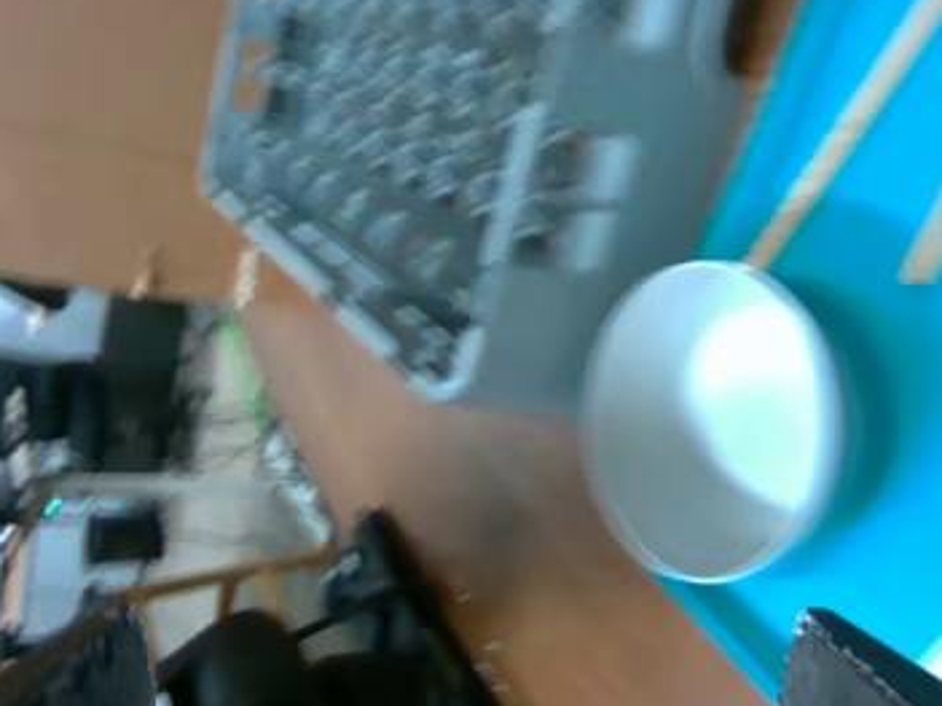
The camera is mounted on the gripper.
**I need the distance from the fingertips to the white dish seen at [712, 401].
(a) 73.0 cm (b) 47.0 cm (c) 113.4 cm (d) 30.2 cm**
(d) 30.2 cm

